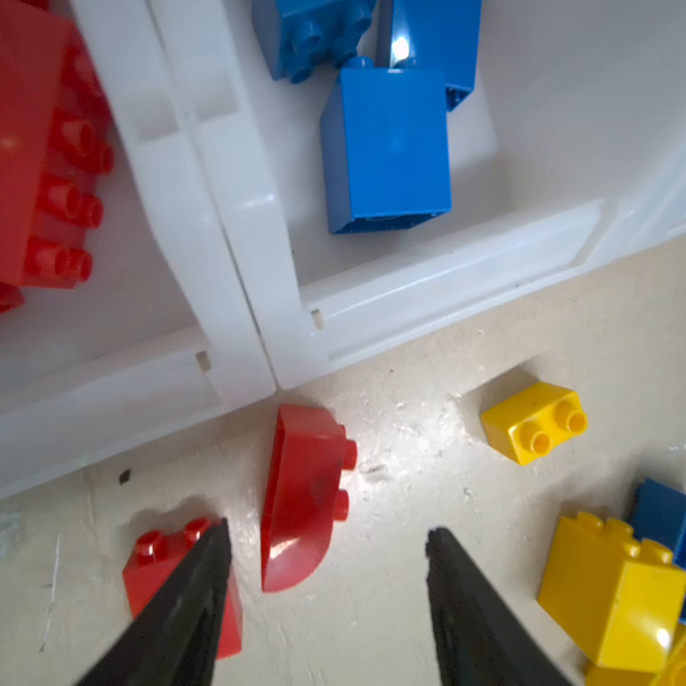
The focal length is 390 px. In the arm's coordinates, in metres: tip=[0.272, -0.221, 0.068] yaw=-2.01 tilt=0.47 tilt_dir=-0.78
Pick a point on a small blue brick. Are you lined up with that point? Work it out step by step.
Small blue brick: pixel (678, 520)
Where the gripper would land: (315, 508)
Gap right in the image ≈ 0.150 m
Gap up in the image ≈ -0.023 m
Image right, in the arm's axes = (cos(yaw), sin(yaw)) = (cos(-2.01), sin(-2.01)) = (-0.425, -0.905)
Image up, in the arm's axes = (-sin(yaw), cos(yaw)) = (0.905, -0.425)
Move = gap right × image right + gap up × image up = 0.150 × (-0.425, -0.905) + (-0.023) × (0.905, -0.425) = (-0.085, -0.126) m
Target = tip + move = (0.272, -0.221) + (-0.085, -0.126) = (0.187, -0.347) m
Distance to move = √((-0.085)² + (-0.126)²) = 0.152 m
Lined up (within 0.02 m)? 0.152 ≥ 0.02, so no
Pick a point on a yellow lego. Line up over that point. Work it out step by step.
Yellow lego: pixel (614, 587)
Where the gripper would land: (315, 508)
Gap right in the image ≈ 0.112 m
Gap up in the image ≈ -0.039 m
Image right, in the arm's axes = (cos(yaw), sin(yaw)) = (cos(-2.01), sin(-2.01)) = (-0.425, -0.905)
Image up, in the arm's axes = (-sin(yaw), cos(yaw)) = (0.905, -0.425)
Move = gap right × image right + gap up × image up = 0.112 × (-0.425, -0.905) + (-0.039) × (0.905, -0.425) = (-0.083, -0.085) m
Target = tip + move = (0.272, -0.221) + (-0.083, -0.085) = (0.189, -0.306) m
Distance to move = √((-0.083)² + (-0.085)²) = 0.119 m
Lined up before moving (within 0.02 m)? 0.119 ≥ 0.02, so no
